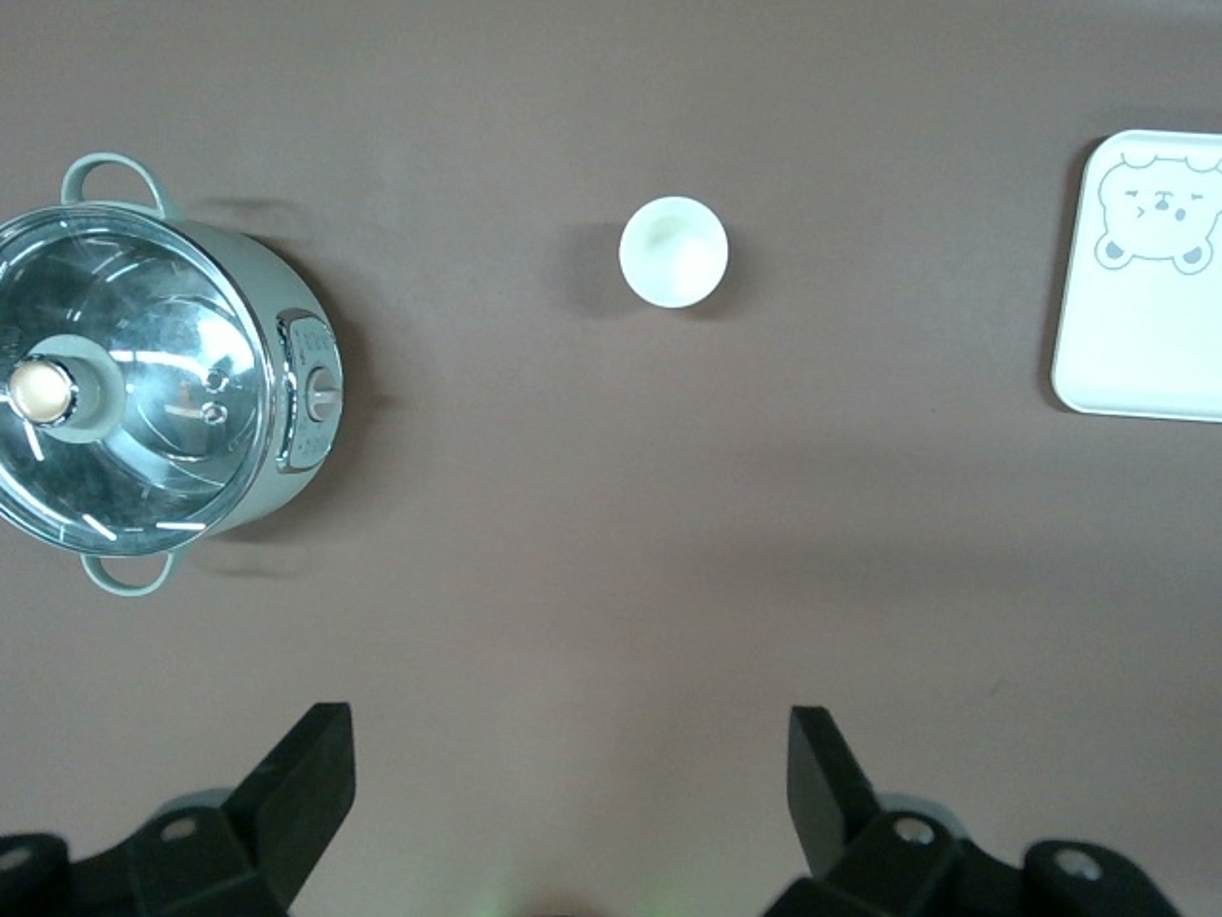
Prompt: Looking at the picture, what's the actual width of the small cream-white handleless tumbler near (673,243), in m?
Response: 0.078 metres.

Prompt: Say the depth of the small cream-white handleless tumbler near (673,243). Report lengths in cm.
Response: 54.6 centimetres.

